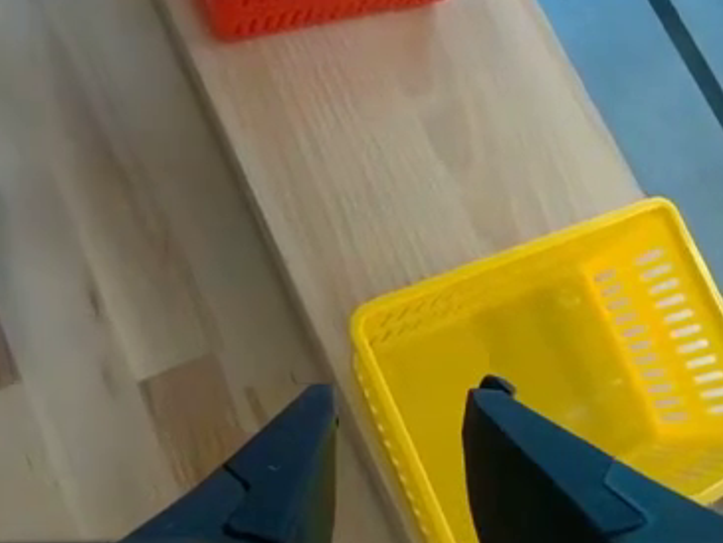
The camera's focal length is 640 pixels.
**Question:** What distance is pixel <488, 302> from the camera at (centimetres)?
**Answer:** 29.8cm

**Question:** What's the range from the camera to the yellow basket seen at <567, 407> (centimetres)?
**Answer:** 30.0cm

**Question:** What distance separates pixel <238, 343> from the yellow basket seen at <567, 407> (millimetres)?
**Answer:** 157mm

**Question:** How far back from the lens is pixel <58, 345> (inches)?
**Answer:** 11.0in

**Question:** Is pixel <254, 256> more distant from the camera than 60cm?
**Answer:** No

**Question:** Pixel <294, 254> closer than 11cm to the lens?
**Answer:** No

